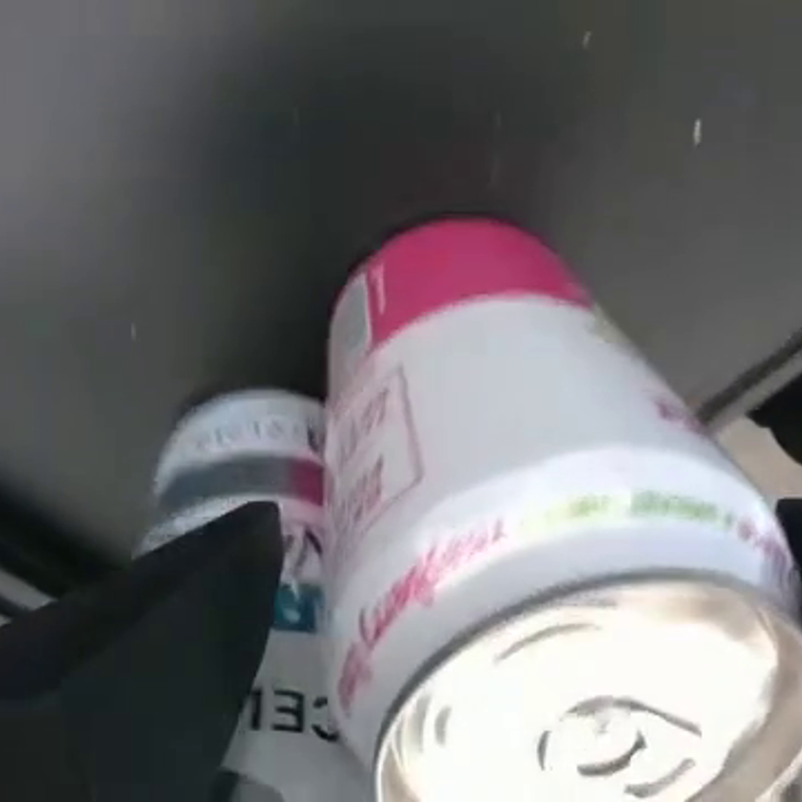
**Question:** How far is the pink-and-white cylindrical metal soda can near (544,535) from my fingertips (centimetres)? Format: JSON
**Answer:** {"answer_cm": 3.1}

